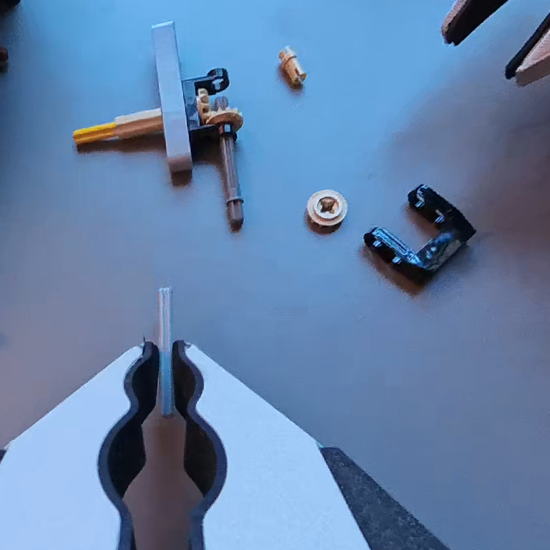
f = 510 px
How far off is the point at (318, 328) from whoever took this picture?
16.8 centimetres, roughly.

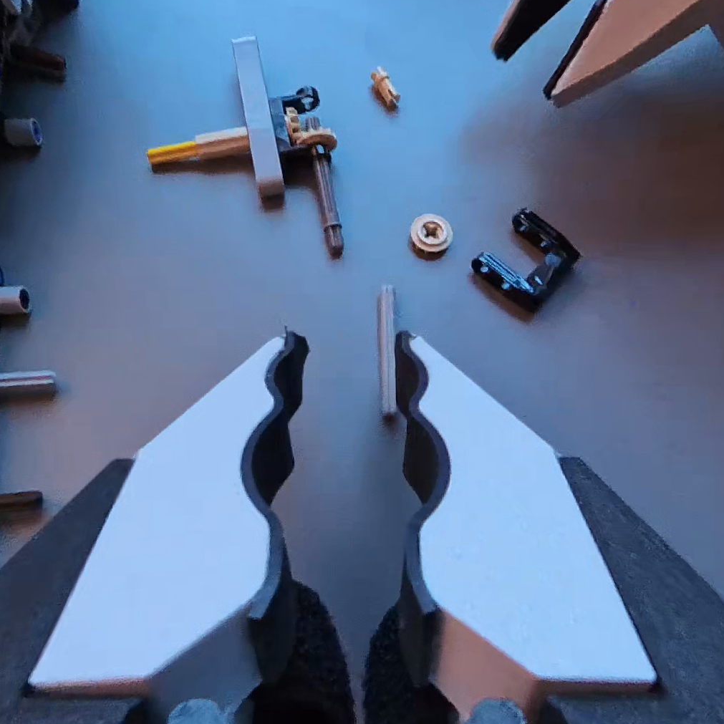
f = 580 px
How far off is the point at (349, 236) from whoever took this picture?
18.1 centimetres, roughly.

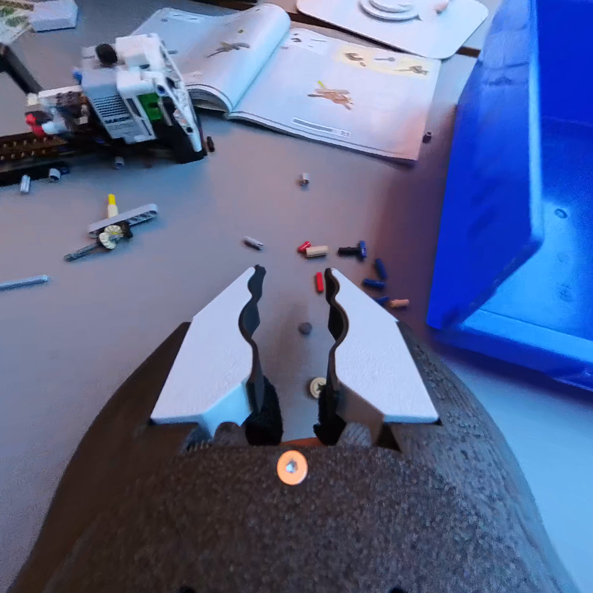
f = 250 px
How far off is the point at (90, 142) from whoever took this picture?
20.7 centimetres, roughly.

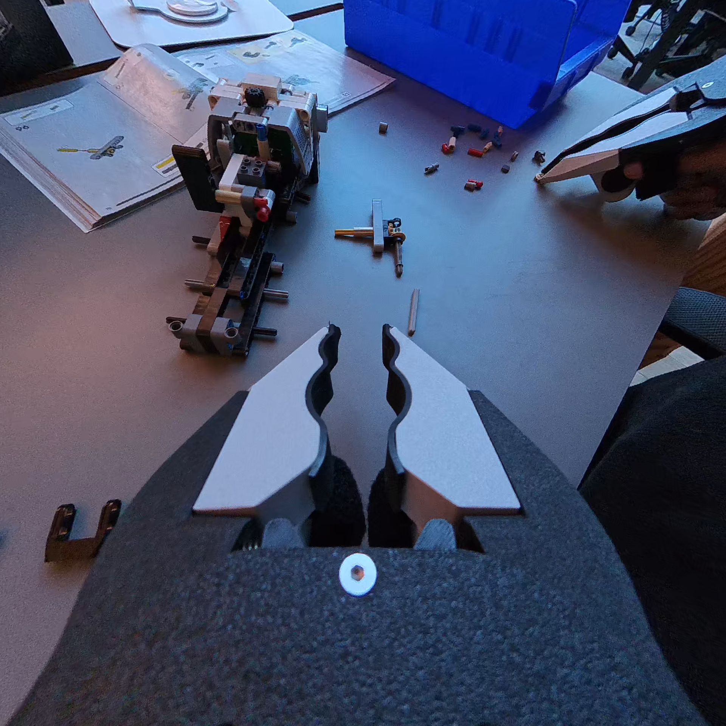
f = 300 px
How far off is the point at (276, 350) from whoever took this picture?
20.0 centimetres, roughly.

